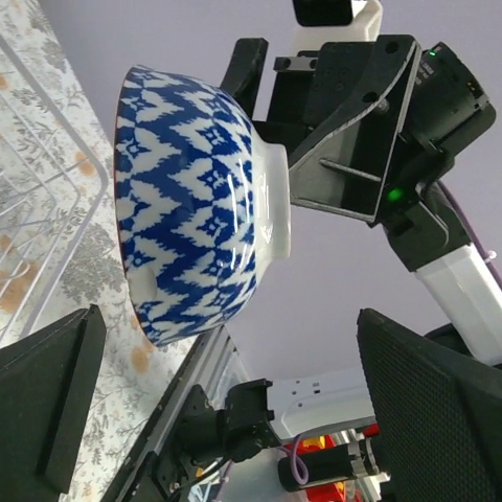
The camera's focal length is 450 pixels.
Input: Depth of the patterned bowl located at [202, 180] from the viewer in cm? Roughly is fine.
Output: approximately 15 cm
Input: how long is the patterned bowl located at [202, 180] actually, not in the image
Give it in cm. Roughly is fine.
Output: approximately 10 cm
